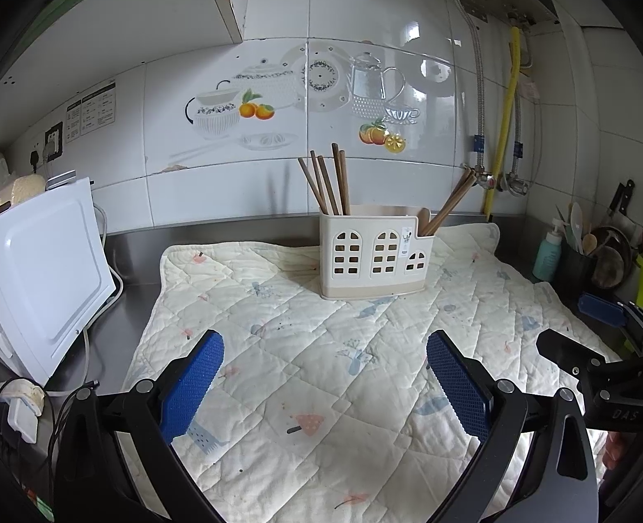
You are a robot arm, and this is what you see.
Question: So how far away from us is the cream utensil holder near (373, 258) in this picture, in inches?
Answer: approx. 15.4 inches

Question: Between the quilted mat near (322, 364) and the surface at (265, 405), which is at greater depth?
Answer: the quilted mat near (322, 364)

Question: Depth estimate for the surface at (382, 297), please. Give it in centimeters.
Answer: approx. 42.1 centimeters

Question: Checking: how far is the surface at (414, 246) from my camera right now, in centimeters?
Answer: approx. 39.5 centimeters

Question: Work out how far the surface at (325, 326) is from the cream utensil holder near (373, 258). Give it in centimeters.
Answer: approx. 12.9 centimeters

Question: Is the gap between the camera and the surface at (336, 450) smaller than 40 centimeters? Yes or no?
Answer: yes

